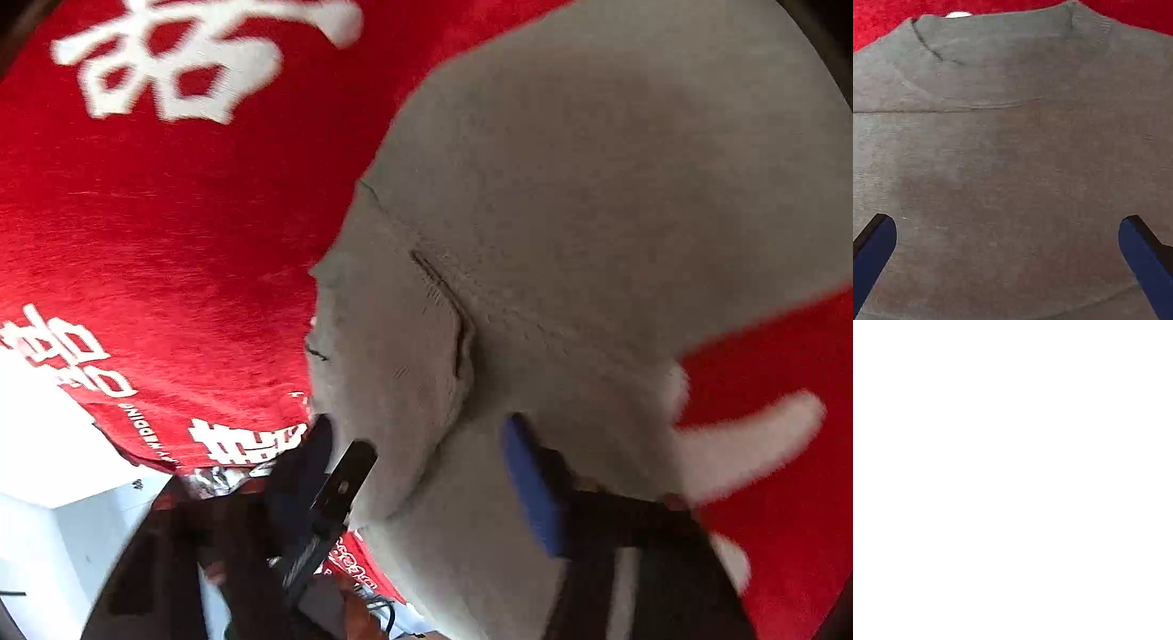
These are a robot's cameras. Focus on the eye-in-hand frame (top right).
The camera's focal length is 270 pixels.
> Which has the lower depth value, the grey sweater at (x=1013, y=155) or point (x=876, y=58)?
The grey sweater at (x=1013, y=155) is in front.
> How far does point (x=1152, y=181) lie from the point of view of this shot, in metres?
Roughly 0.151 metres.
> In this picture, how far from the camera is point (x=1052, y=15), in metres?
Somewhere near 0.184 metres.
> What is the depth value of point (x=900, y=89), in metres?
Point (x=900, y=89) sits about 0.178 metres away.
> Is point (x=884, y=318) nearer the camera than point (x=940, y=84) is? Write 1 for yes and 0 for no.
1
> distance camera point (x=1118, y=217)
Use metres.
That's 0.147 metres.
